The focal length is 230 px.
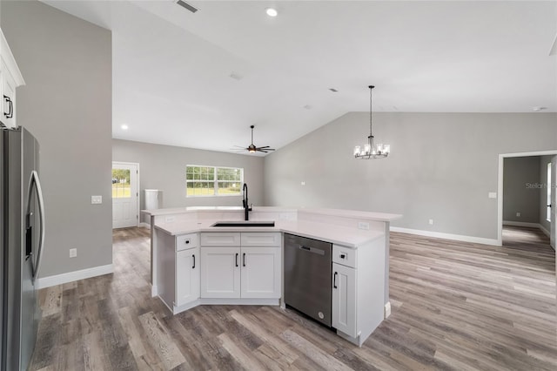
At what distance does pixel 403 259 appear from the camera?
4.04 metres

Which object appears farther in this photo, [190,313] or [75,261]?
[75,261]

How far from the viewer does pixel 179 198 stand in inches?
307

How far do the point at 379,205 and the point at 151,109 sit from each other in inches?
243

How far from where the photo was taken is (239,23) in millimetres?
2777

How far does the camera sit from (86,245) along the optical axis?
3.31 metres

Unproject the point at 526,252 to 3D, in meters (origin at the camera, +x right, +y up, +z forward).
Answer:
(4.65, -1.27, 4.41)

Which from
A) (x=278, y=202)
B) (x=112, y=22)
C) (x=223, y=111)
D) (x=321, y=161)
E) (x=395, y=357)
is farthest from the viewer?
(x=278, y=202)

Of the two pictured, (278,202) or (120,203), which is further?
(278,202)

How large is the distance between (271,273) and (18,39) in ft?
13.2

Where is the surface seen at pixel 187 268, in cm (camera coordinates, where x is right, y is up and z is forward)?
(-94, -86, 242)

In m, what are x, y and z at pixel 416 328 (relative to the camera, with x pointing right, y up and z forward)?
(1.28, -1.32, 2.17)

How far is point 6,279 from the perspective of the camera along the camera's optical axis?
1324 mm

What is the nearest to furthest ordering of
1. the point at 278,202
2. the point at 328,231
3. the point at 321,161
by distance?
the point at 328,231 → the point at 321,161 → the point at 278,202

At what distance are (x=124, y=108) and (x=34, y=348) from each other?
15.3ft

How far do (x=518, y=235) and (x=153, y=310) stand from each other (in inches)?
312

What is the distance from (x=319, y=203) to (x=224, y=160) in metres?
4.03

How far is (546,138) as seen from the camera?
174 inches

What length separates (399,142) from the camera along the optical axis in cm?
606

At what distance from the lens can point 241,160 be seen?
955 cm

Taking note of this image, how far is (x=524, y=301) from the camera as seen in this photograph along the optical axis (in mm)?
2666

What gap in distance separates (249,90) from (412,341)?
487 centimetres

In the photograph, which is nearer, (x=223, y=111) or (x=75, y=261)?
(x=75, y=261)
